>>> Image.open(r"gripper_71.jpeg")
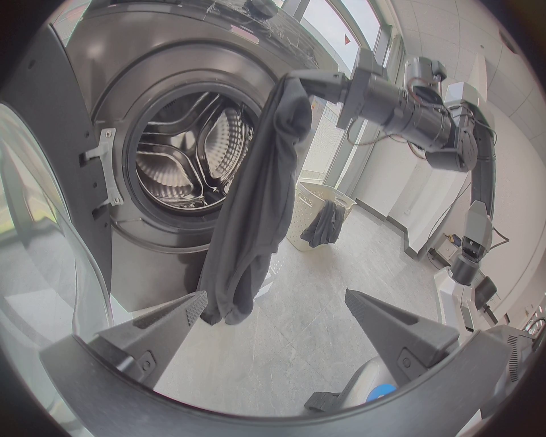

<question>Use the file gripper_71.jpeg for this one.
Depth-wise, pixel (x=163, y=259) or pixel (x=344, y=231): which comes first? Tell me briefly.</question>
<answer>Pretty sure it's pixel (x=163, y=259).</answer>
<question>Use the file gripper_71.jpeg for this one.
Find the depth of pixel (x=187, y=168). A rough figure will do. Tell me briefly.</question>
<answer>Pixel (x=187, y=168) sits about 49 cm away.</answer>
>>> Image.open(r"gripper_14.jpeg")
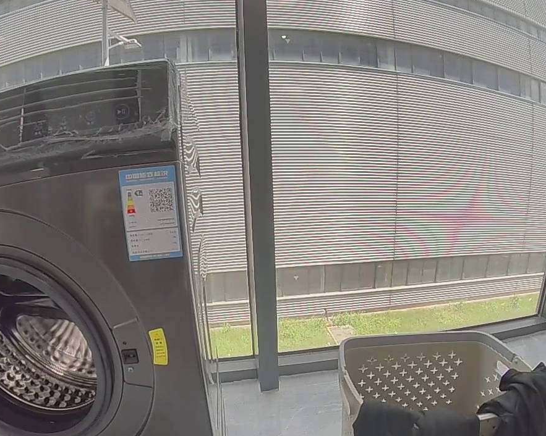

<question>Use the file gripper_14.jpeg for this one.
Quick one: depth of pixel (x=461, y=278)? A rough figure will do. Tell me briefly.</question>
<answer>Close to 123 cm.</answer>
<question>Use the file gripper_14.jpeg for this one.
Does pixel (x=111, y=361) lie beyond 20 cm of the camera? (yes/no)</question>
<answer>yes</answer>
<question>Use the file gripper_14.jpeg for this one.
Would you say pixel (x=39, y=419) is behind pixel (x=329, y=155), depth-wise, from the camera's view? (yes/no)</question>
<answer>no</answer>
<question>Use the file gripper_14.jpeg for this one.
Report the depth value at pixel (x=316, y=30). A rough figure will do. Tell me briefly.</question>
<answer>101 cm, roughly.</answer>
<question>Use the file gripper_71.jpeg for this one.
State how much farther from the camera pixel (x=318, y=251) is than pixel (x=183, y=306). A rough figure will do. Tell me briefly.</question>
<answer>by 86 cm</answer>
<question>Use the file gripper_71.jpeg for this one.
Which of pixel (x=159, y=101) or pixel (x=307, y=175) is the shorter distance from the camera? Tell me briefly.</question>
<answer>pixel (x=159, y=101)</answer>
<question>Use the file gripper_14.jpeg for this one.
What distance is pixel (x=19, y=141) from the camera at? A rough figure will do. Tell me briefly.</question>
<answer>33 cm.</answer>
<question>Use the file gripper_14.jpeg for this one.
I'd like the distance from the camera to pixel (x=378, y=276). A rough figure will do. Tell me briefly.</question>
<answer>The camera is 117 cm from pixel (x=378, y=276).</answer>
